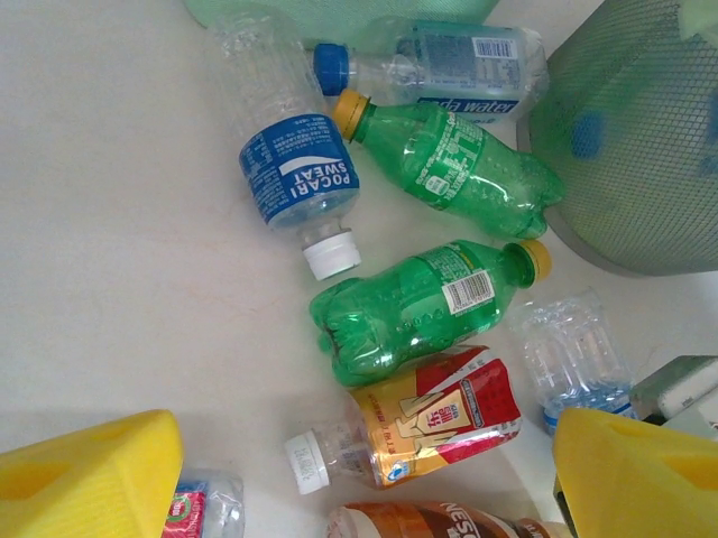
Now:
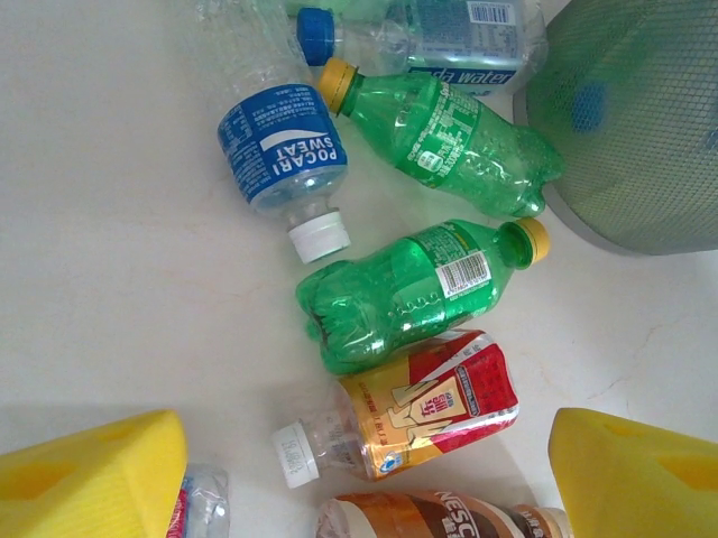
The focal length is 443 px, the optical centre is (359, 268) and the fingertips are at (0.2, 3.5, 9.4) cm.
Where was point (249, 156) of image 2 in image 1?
[268, 180]
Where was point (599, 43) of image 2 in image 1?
[596, 76]
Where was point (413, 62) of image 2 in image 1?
[422, 92]
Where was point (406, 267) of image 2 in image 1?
[414, 284]
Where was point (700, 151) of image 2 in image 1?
[691, 179]
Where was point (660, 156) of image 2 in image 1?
[655, 182]
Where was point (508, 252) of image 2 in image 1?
[511, 272]
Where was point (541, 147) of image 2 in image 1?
[542, 172]
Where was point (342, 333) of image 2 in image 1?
[353, 346]
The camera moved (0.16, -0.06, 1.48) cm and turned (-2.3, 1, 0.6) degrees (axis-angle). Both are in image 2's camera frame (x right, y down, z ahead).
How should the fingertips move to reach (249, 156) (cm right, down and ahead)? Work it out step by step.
In image 1: (268, 180)
Lens distortion: small
Without the rotation = (268, 180) rotated by (2.3, -1, -0.6) degrees = (258, 162)
Shift in x = 258 - 249 = 9 px, too small to triangulate
Estimated depth ~ 22.2 cm
Right of the camera = (x - centre x) * depth / focal length = (249 - 359) * 22.2 / 443 = -5.5 cm
Down from the camera = (y - centre y) * depth / focal length = (156 - 268) * 22.2 / 443 = -5.6 cm
Offset = (right, down, depth) - fingertips = (-5.5, -5.6, 22.2) - (0.2, 3.5, 9.4) = (-5.7, -9.1, 12.8) cm
Between the fingers? no
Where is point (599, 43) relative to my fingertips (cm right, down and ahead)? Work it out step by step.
In image 1: (596, 76)
Lens distortion: small
Without the rotation = (596, 76) rotated by (2.3, -1, -0.6) degrees = (588, 54)
Shift in x = 588 - 599 = -11 px
Pixels from centre = 588 - 359 = 229 px
Depth = (focal length * move right - pixels from centre * move ahead) / shift = (443 * 0.16 - 229 * 1.48) / (-11) = (70.88 - 338.92) / (-11) = -268.04 / (-11) = 24.4 cm
Right of the camera ~ 13.4 cm
Down from the camera ~ -12.6 cm
Offset = (right, down, depth) - fingertips = (13.4, -12.6, 24.4) - (0.2, 3.5, 9.4) = (13.2, -16.1, 15.0) cm
Between the fingers? no
